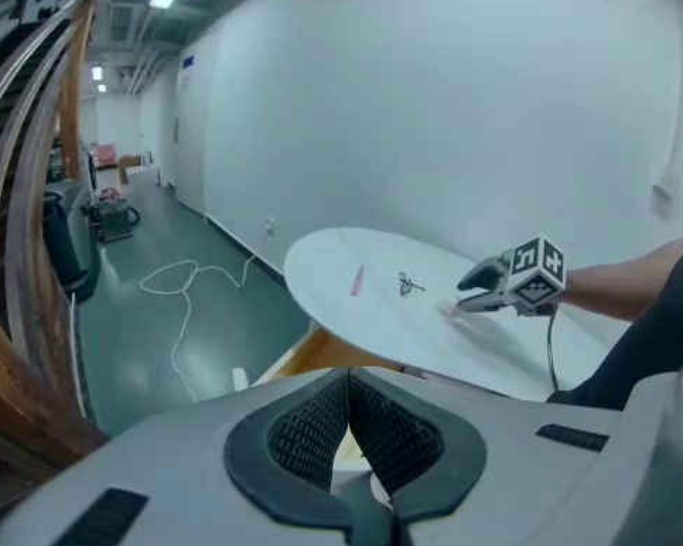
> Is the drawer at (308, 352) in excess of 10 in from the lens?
Yes
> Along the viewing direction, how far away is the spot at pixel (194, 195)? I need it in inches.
I'd estimate 84.6 in.
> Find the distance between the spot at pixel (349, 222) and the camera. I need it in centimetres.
Looks like 104.2 cm.
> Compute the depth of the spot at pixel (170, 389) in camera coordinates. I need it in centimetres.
Roughly 76.8 cm.
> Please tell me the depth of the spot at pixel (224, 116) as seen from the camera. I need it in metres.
1.403 m.
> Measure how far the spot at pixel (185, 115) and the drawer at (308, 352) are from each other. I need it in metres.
Somewhere around 2.932 m.
